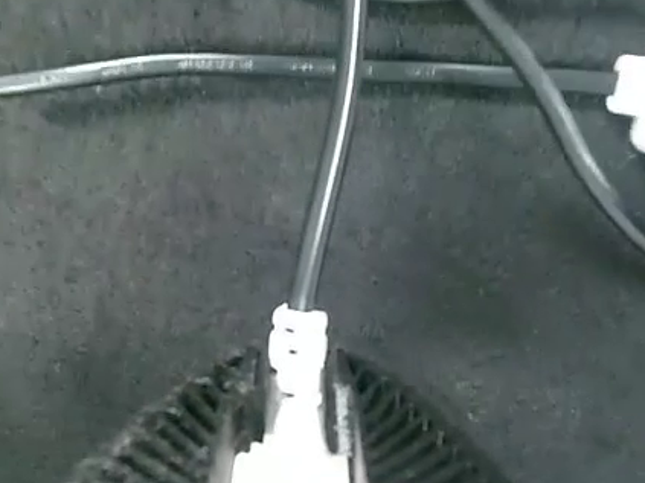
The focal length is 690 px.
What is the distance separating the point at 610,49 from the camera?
151 mm

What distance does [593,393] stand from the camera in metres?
0.175

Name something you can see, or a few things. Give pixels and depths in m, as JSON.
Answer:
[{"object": "white plug", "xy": [292, 477], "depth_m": 0.125}]

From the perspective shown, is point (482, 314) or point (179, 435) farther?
point (482, 314)

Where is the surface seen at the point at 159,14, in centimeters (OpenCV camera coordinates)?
(-3.6, -5.1, 15.8)

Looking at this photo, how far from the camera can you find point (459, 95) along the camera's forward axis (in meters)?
0.157

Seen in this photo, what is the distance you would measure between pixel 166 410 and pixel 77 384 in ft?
0.301

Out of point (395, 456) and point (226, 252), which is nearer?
point (395, 456)

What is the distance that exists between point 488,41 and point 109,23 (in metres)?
0.085

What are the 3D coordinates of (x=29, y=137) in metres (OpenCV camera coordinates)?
(-0.070, -0.025, 0.169)

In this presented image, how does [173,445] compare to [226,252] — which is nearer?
[173,445]

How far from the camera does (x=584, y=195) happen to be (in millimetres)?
160

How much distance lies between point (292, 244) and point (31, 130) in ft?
0.222

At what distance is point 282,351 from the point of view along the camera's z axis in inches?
4.83

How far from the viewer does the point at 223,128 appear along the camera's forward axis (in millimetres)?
164

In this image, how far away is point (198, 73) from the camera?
0.161m

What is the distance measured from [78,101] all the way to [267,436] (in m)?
0.092

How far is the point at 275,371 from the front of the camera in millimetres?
125
